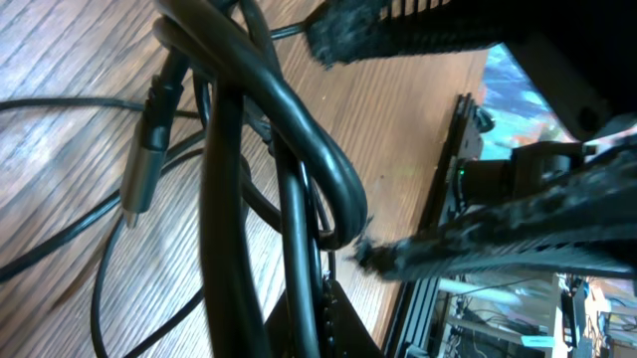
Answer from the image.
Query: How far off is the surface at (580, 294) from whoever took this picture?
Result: 110.9 centimetres
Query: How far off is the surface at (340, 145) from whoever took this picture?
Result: 32.4 centimetres
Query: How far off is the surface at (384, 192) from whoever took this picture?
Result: 37.7 centimetres
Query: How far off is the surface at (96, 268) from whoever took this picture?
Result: 18.2 centimetres
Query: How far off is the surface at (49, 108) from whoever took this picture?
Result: 16.7 centimetres
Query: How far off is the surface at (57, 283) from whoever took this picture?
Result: 17.0 centimetres
